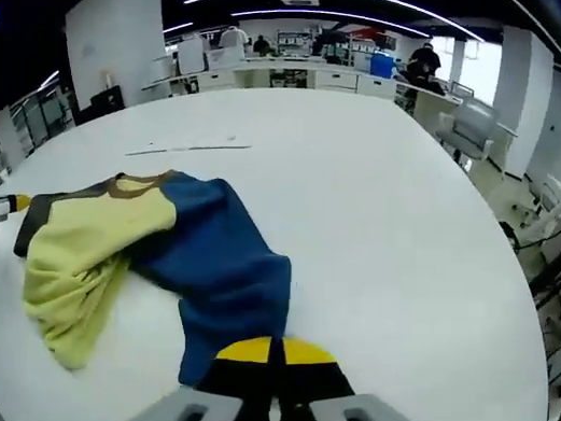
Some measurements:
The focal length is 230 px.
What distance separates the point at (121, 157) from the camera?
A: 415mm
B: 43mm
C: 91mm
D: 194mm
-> A
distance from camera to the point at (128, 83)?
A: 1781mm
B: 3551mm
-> A
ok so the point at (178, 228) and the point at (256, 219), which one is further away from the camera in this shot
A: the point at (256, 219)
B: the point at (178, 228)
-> A
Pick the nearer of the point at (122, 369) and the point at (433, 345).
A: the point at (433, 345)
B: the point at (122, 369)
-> B
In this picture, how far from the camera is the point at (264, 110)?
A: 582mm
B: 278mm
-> A
